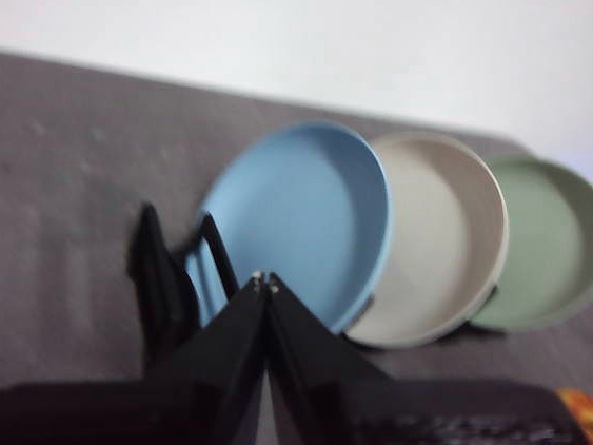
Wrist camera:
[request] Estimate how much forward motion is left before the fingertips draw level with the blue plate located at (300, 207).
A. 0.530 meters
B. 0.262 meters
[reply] B. 0.262 meters
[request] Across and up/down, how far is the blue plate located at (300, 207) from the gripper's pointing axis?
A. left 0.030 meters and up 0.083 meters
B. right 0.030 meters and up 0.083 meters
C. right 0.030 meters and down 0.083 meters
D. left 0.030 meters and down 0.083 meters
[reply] C. right 0.030 meters and down 0.083 meters
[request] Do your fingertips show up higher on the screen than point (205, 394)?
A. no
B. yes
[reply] B. yes
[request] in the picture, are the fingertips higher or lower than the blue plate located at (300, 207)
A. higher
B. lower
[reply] B. lower
